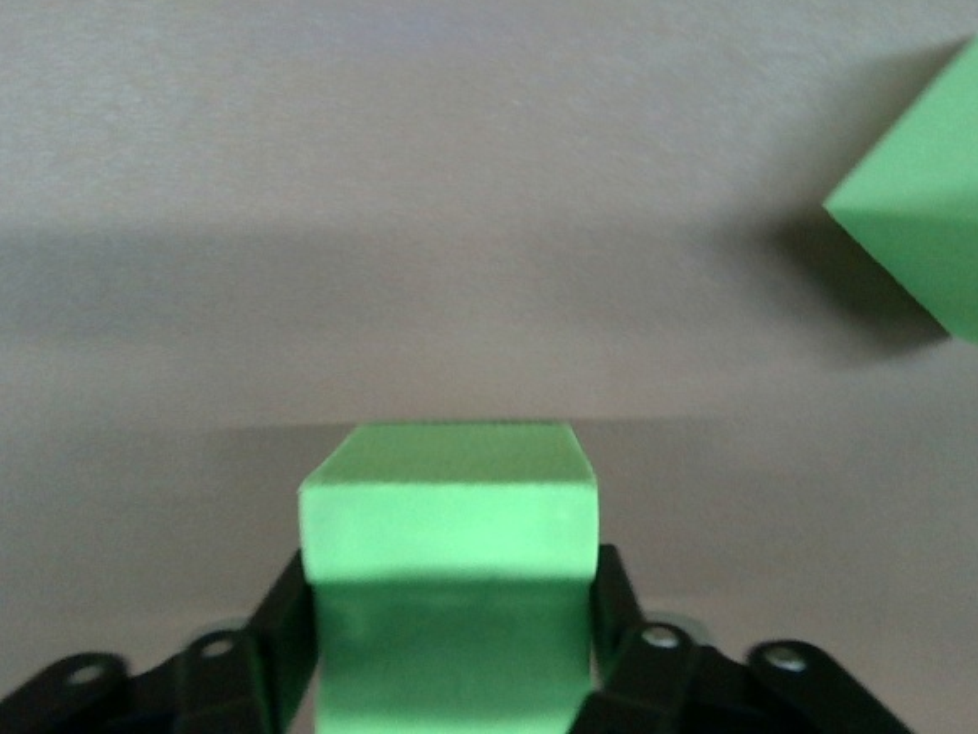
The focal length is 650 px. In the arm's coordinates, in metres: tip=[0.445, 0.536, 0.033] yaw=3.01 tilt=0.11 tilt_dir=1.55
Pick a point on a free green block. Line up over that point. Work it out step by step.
Free green block: at (951, 248)
Where the gripper would land: (459, 569)
Error right in the image ~ 0.109 m
Error up in the image ~ 0.080 m
Image right, in the arm's axes = (cos(yaw), sin(yaw)) = (cos(3.01), sin(3.01)) = (-0.991, 0.131)
Image up, in the arm's axes = (-sin(yaw), cos(yaw)) = (-0.131, -0.991)
Move = error right * image right + error up * image up = 0.109 * (-0.991, 0.131) + 0.080 * (-0.131, -0.991) = (-0.118, -0.065) m
New position = tip + move = (0.445, 0.536) + (-0.118, -0.065) = (0.327, 0.471) m
Length of the move = sqrt((-0.118)**2 + (-0.065)**2) = 0.135 m
Lined up to begin with (within 0.02 m)? 0.135 >= 0.02, so no
